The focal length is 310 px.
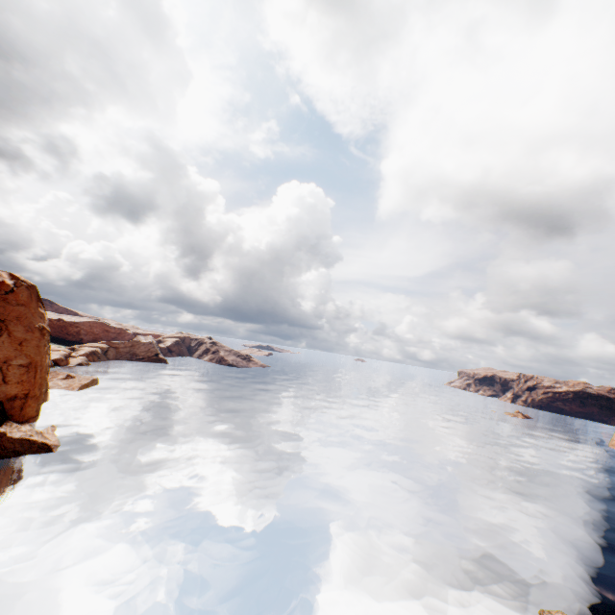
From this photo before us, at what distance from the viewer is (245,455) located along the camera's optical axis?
133ft

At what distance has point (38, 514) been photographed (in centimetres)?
2381

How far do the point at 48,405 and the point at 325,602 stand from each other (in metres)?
52.1

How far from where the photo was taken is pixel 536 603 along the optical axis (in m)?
22.1

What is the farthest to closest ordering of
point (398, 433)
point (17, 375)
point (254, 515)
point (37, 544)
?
point (398, 433) > point (17, 375) > point (254, 515) > point (37, 544)

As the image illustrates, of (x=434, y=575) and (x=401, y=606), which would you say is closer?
(x=401, y=606)

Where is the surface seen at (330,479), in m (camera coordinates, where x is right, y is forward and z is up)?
(2.73, 37.12, -20.82)

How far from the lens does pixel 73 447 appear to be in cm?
3594

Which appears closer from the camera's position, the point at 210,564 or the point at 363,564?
the point at 210,564

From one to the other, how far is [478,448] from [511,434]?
82.9 feet

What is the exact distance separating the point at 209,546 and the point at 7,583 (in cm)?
1150

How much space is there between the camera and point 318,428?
58.7m

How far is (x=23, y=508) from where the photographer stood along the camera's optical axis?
24.2 metres

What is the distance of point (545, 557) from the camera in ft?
91.2

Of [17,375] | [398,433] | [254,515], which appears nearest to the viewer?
[254,515]

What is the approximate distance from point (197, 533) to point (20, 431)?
24.9m

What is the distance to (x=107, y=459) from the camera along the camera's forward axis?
34.0 metres

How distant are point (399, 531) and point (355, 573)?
26.0 feet

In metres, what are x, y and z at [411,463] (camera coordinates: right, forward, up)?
(15.91, 46.94, -23.84)

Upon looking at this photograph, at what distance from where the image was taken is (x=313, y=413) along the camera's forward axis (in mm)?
69500

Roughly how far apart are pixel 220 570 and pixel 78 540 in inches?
410

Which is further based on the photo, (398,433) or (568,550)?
(398,433)

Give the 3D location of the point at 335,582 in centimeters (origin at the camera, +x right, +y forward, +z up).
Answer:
(197, 2133, -1910)
